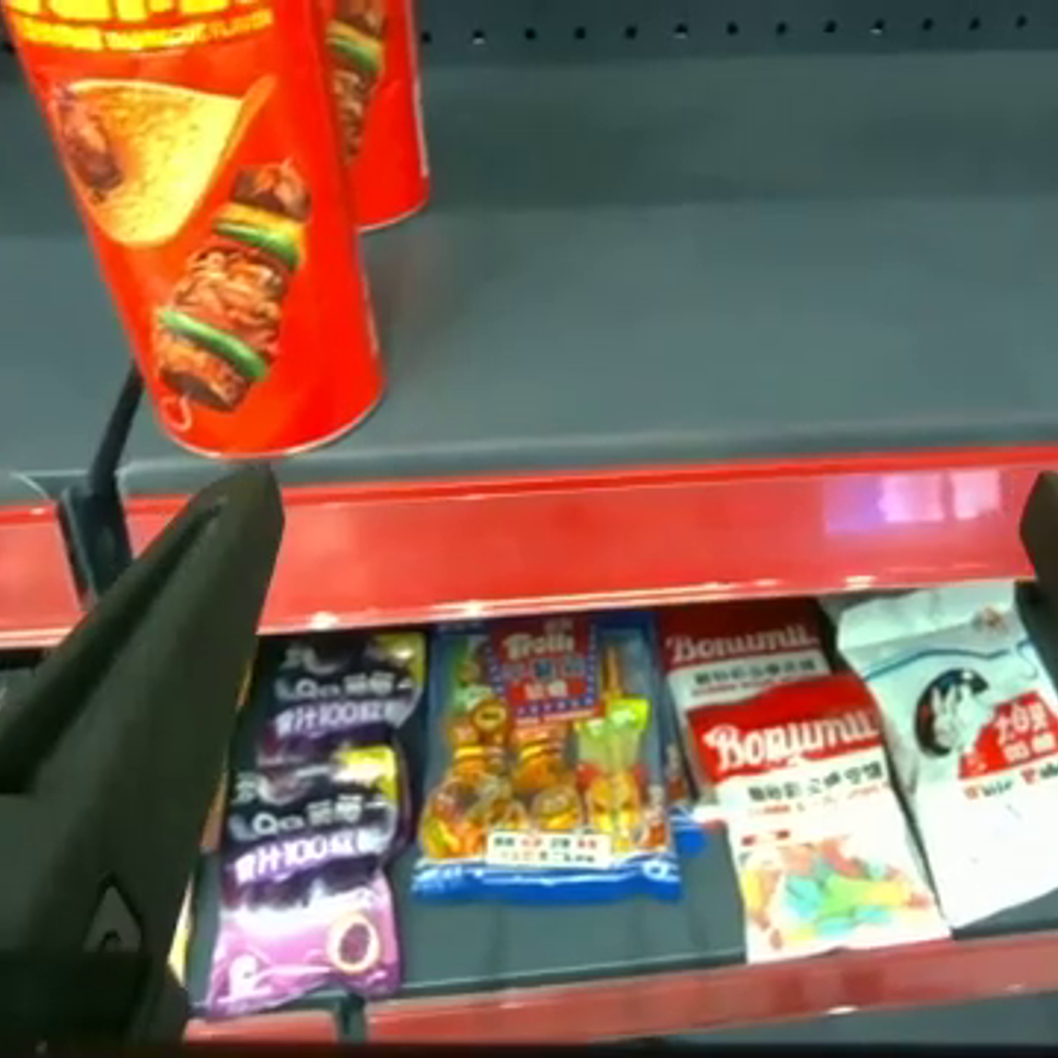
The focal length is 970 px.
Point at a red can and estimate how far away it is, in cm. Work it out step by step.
Location: (221, 236)
Edges: (91, 237), (348, 189)
Apparent span = √((348 − 91)² + (237 − 189)²) = 261 px
True span ≈ 6.0 cm
Depth = focal length × true span ÷ apparent span = 970 × 6.0 ÷ 261 = 22.3 cm
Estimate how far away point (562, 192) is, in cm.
37.1
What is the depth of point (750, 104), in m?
0.432
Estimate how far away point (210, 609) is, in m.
0.104
